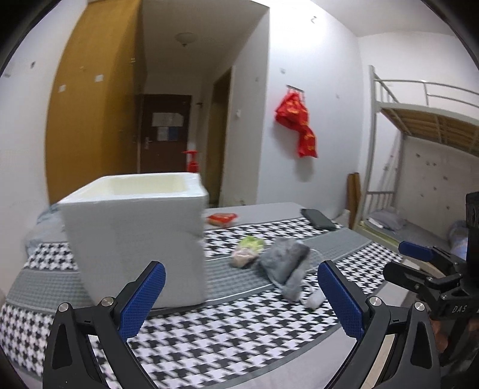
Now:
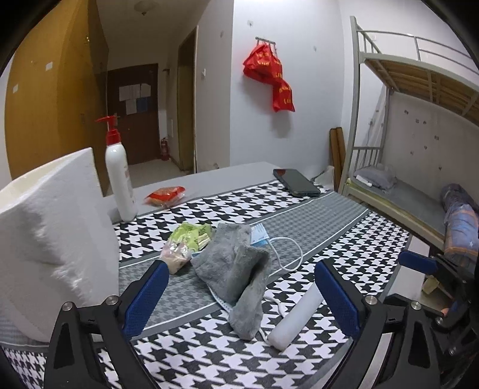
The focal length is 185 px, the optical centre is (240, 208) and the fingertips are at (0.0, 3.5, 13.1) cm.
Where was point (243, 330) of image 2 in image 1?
[292, 295]
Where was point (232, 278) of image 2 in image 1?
[285, 266]
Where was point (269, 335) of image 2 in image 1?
[306, 301]
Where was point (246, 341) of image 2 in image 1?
[292, 304]
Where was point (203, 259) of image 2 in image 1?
[267, 255]
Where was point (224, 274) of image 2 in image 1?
[279, 264]
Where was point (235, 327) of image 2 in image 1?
[286, 295]
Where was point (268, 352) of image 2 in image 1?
[306, 310]
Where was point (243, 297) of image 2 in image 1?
[293, 274]
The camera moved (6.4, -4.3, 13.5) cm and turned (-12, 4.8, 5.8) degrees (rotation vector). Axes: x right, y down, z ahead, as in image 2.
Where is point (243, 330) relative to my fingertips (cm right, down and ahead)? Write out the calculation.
Match in image 1: (292, 295)
Lens distortion: too large to triangulate
Depth by eye ≈ 14.1 cm
Right of the camera ≈ 0.2 cm
Down from the camera ≈ 11.1 cm
From the fingertips = (right, down, depth) - fingertips = (0.2, 11.1, 14.1) - (0.0, 3.5, 13.1) = (0.2, 7.6, 1.0) cm
Between the fingers? no
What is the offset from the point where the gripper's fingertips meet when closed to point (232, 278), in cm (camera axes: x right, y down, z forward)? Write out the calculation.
Match in image 1: (285, 266)
Lens distortion: small
Without the rotation = (285, 266) rotated by (12, -4.8, -5.8) degrees = (271, 221)
Parallax in y = 221 - 278 = -57 px
Pixels from centre = 221 - 208 = 13 px
Depth = (focal length × move down - pixels from centre × move ahead) / parallax = (185 × (-4.3) - 13 × 13.5) / (-57) = (-795.5 - 175.5) / (-57) = -971 / (-57) = 17.0 cm
Right of the camera ≈ -0.8 cm
Down from the camera ≈ 6.9 cm
From the fingertips = (right, down, depth) - fingertips = (-0.8, 6.9, 17.0) - (0.0, 3.5, 13.1) = (-0.8, 3.4, 3.9) cm
Between the fingers? no
